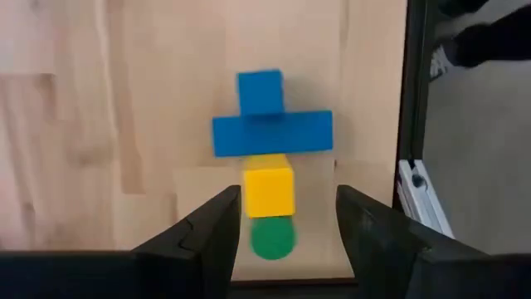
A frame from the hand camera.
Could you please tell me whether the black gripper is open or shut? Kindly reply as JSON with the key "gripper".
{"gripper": "open"}
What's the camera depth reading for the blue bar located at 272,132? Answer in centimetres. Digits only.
19.8
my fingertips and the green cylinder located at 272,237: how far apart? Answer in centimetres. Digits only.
6.2
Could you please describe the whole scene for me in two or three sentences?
A few simple coloured pieces, in blue, yellow and green, are arranged in a line on a light wooden surface. Two black gripper fingers reach in from the bottom of the view. To the right, past the table's dark edge, there is a grey floor and part of someone's foot.
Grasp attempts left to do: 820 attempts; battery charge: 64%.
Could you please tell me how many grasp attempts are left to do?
820 attempts
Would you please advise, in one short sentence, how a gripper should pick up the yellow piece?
Grip it gently by two opposite sides and lift straight up so the neighbouring pieces aren't disturbed.
